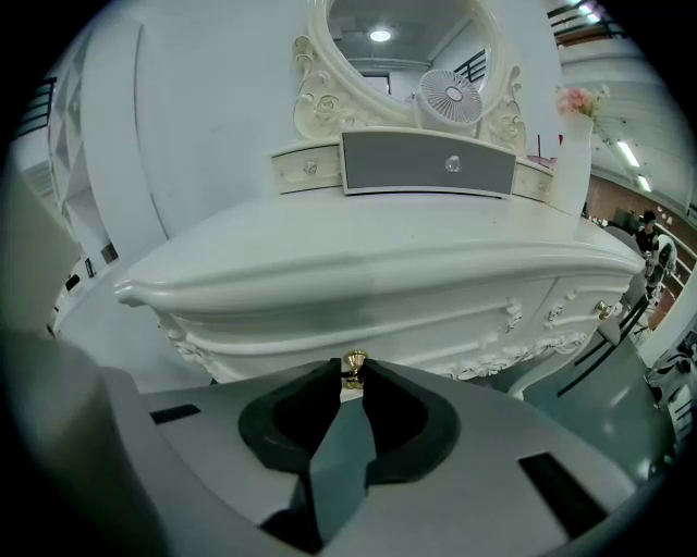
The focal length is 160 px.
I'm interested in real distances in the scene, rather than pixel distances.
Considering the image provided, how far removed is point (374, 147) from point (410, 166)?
0.044 metres

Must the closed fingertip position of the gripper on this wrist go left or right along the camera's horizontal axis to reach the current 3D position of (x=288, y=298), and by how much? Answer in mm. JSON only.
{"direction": "left", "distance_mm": 19}

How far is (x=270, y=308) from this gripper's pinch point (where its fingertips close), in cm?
6.3

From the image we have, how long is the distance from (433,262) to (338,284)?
4.1cm

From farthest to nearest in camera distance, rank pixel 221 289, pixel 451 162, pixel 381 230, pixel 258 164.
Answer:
pixel 258 164, pixel 451 162, pixel 381 230, pixel 221 289

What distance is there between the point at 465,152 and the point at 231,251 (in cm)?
25.0

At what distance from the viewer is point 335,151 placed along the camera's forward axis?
0.255m

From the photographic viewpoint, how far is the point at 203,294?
0.206ft

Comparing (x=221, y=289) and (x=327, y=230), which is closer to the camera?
(x=221, y=289)

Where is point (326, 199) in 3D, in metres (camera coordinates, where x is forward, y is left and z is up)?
(0.184, 0.030, 0.094)

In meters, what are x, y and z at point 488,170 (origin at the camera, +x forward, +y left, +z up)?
(0.150, -0.175, 0.138)

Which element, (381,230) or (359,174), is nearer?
(381,230)

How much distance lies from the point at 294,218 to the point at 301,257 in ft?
0.285

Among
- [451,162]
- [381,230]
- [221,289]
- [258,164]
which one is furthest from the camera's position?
[258,164]

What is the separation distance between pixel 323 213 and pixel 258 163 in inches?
16.76

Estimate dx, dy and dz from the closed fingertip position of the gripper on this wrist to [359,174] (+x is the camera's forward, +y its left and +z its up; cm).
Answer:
(5.3, -1.6, 16.5)

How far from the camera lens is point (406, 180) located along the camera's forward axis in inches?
6.40

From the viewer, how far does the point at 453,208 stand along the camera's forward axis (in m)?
0.130

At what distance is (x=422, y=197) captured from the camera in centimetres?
15.5

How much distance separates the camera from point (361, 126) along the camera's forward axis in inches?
5.25

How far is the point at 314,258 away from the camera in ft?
0.222

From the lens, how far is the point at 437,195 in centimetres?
16.6

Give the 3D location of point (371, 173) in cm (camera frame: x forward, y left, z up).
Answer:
(15.9, -2.2, 11.3)

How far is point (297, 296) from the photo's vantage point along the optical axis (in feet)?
0.211

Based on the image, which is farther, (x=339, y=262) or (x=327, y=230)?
(x=327, y=230)

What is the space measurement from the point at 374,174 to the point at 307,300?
159mm

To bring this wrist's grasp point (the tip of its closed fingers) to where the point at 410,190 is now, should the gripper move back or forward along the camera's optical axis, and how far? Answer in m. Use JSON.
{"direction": "forward", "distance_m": 0.064}
